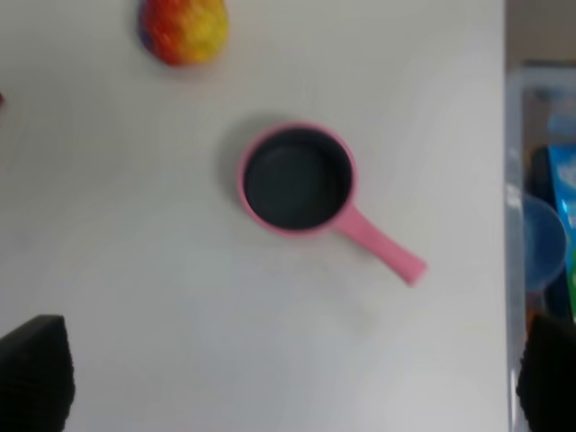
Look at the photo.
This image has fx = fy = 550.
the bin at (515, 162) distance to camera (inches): 18.0
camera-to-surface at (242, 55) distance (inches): 17.8
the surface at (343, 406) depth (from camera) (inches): 16.9
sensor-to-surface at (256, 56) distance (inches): 17.9
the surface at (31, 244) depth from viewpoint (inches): 16.7
